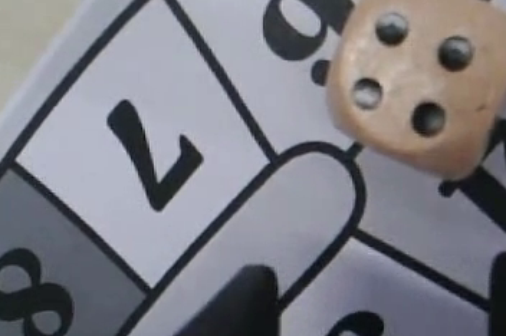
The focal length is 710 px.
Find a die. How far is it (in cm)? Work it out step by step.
Pixel: (429, 56)
Edge pixels: (341, 39), (500, 105)
Span in the image = sqrt((500 - 341)**2 + (105 - 39)**2) = 172 px
Actual span ~ 2.9 cm
Depth = focal length * actual span / span in the image = 710 * 2.9 / 172 = 12.0 cm
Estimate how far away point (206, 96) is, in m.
0.156
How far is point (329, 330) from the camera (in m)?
0.153
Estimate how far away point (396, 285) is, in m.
0.149
